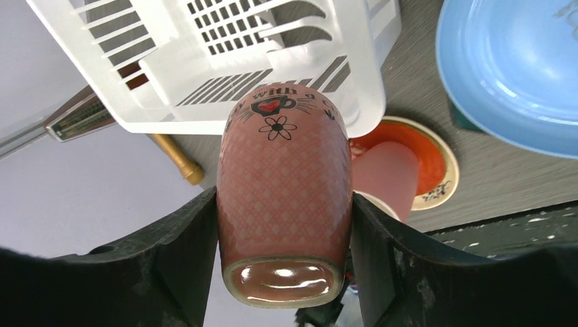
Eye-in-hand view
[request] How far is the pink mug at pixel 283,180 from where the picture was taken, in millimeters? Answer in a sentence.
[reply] The pink mug at pixel 283,180 appears at a camera distance of 107 millimeters.
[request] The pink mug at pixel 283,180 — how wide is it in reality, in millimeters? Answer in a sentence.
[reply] Measured across, the pink mug at pixel 283,180 comes to 55 millimeters.
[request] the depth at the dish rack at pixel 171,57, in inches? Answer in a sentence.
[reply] The dish rack at pixel 171,57 sits 16 inches from the camera.
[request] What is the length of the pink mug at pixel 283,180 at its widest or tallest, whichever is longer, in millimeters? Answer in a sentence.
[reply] The object referred to as the pink mug at pixel 283,180 is roughly 100 millimeters long.
